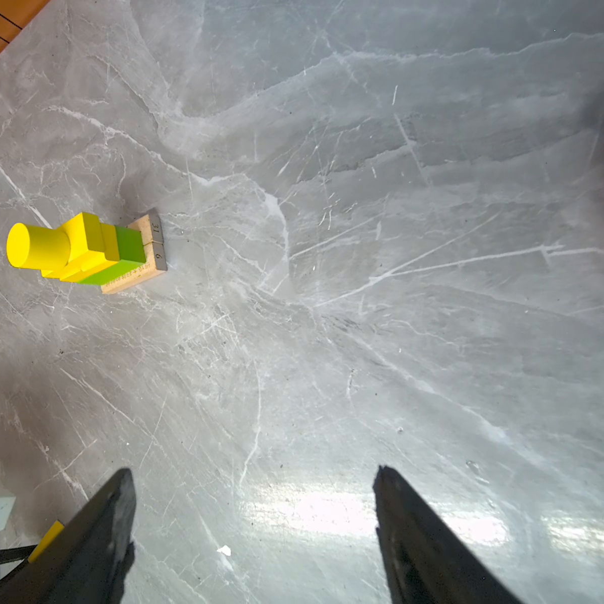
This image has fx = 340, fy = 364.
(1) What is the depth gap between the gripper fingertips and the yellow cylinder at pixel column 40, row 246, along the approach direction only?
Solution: about 0.172 m
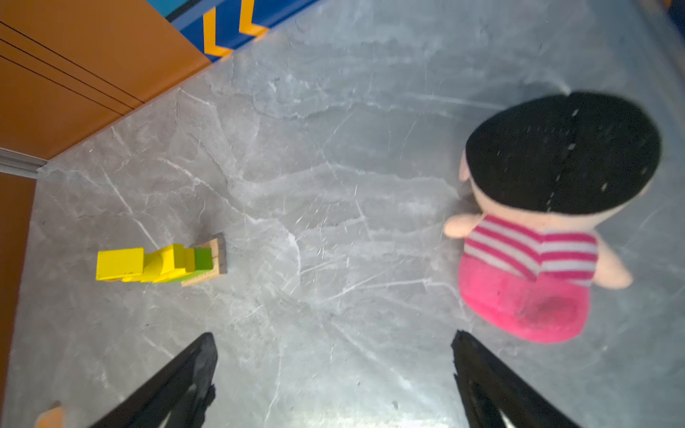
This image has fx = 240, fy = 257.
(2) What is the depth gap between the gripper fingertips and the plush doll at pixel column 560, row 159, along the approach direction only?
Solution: about 0.093 m
